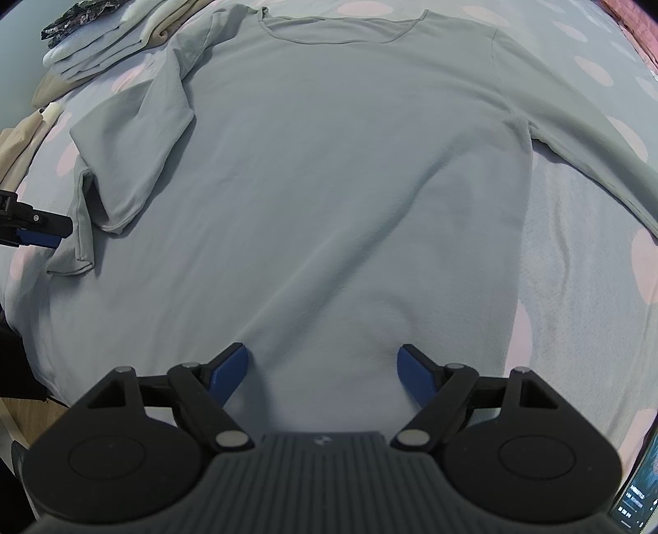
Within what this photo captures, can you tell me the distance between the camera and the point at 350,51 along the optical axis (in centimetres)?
26.3

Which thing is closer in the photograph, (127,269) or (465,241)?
(465,241)

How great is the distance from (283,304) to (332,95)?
18.7cm

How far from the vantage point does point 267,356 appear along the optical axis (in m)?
0.176

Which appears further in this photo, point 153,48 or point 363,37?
point 153,48

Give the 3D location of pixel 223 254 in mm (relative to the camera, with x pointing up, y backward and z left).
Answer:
(16, -203, 69)

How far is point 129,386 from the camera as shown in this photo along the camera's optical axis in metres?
0.071

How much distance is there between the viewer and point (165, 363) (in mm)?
187

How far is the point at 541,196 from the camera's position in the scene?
0.181 metres

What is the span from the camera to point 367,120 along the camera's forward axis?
0.728ft

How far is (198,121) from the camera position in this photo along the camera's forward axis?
10.03 inches

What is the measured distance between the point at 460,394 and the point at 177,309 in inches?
7.32

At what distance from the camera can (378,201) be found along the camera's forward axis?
7.65 inches

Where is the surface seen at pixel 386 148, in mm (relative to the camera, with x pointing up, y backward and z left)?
(94, -209, -45)

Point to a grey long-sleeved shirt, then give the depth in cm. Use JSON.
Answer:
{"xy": [350, 171], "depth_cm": 20.7}

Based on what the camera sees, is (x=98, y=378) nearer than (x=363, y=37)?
Yes

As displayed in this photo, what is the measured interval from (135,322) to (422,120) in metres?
0.272

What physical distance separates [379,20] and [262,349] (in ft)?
1.320
